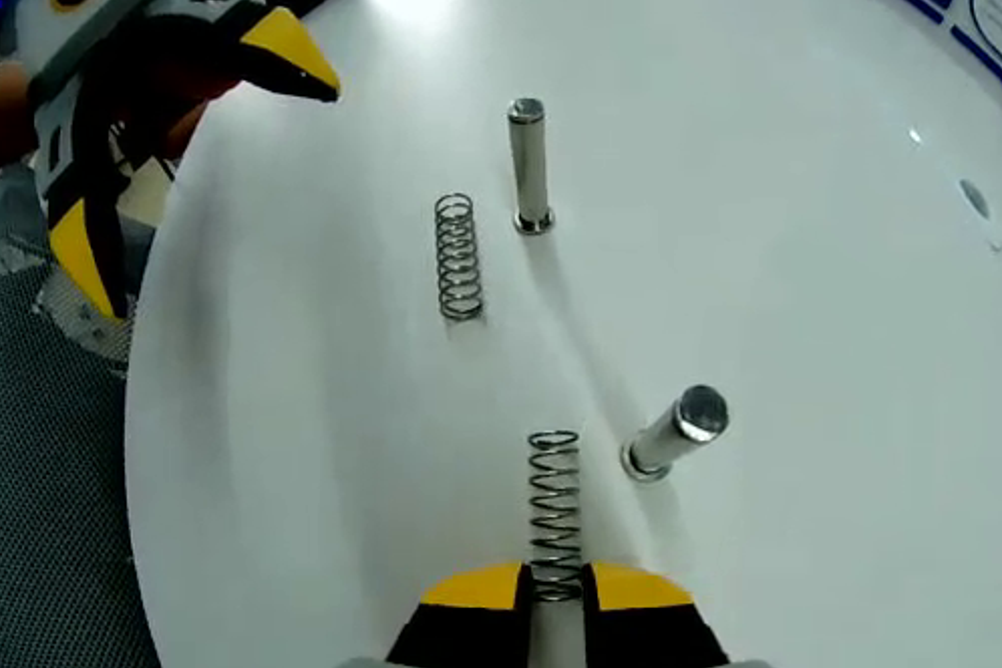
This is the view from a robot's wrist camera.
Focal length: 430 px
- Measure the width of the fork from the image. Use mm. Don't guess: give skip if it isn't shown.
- skip
- Can I get the width of the clamped spring in mm? Don't guess: give skip if it isn't shown.
- 16 millimeters
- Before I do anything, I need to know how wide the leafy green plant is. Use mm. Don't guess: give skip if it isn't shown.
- skip
